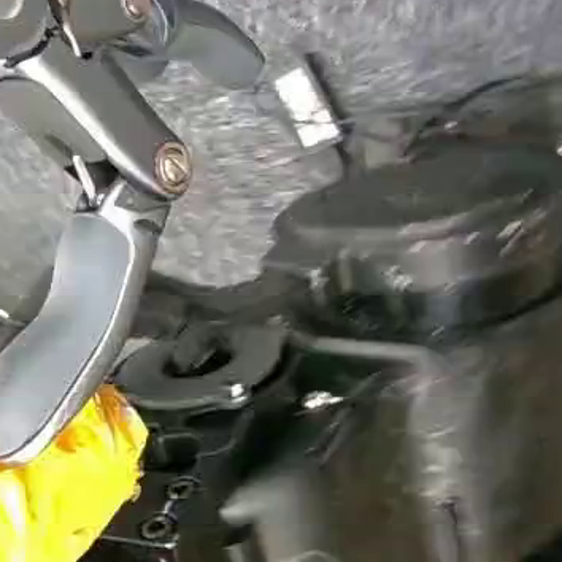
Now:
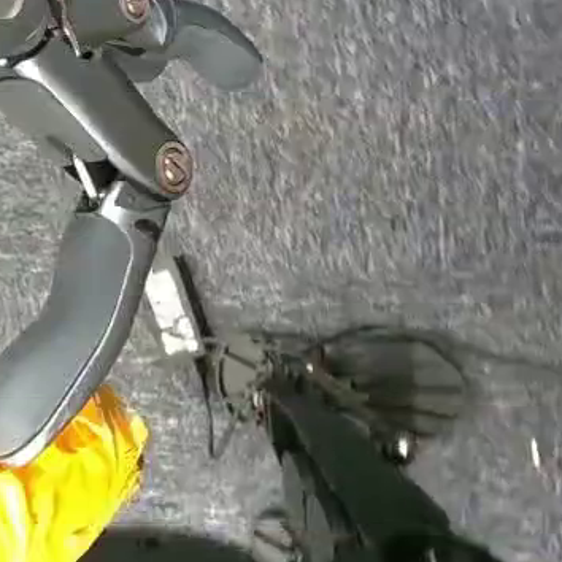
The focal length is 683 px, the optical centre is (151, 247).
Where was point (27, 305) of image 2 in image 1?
hidden
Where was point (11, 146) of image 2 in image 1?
out of view
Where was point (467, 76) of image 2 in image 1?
out of view
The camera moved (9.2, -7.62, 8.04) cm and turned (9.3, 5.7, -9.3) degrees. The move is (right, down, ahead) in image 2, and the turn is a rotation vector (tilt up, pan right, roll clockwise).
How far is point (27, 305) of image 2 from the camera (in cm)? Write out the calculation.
Match in image 1: hidden, so can't triangulate
Depth by eye: about 84.5 cm
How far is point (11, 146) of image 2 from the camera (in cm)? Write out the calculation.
Match in image 1: out of view, so can't triangulate
Depth by eye: about 82.9 cm
